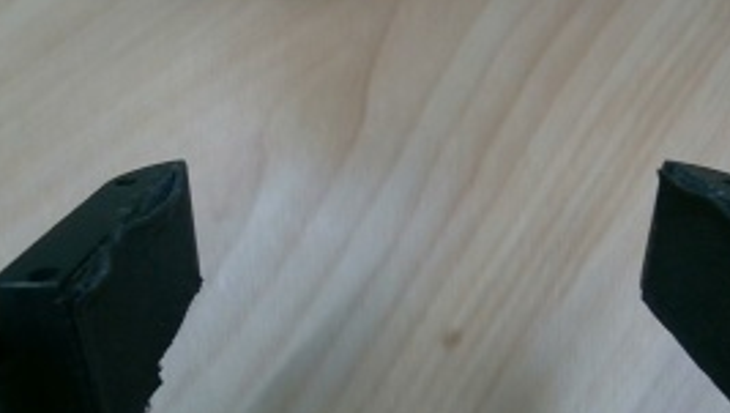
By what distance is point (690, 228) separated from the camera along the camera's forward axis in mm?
78

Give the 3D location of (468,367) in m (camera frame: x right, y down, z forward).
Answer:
(0.022, 0.035, 0.127)

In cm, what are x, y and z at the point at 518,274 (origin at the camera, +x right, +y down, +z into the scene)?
(3.6, 1.6, 13.8)

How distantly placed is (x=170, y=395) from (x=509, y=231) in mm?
85

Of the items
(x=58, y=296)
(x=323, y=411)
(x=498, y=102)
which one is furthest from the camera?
(x=498, y=102)

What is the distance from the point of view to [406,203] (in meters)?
0.147

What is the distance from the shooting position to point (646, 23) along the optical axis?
179 millimetres

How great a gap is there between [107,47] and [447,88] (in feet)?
0.323

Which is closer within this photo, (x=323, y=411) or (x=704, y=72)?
(x=323, y=411)

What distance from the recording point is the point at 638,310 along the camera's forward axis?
0.134 metres

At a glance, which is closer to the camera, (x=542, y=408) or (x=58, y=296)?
(x=58, y=296)

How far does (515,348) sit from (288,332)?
5.0 centimetres

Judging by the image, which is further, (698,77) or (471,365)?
(698,77)

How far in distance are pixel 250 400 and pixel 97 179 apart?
0.070m

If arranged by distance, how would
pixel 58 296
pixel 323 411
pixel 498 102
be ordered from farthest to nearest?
pixel 498 102 > pixel 323 411 > pixel 58 296

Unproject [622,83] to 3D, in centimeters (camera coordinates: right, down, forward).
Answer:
(7.4, -3.5, 16.7)

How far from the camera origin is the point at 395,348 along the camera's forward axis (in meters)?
0.129

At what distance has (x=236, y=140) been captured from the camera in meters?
0.157

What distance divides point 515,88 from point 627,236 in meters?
0.051

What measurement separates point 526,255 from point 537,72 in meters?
0.059

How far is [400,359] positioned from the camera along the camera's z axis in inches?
5.04

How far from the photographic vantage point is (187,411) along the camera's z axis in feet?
0.402

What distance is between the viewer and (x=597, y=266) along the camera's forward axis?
0.456 ft
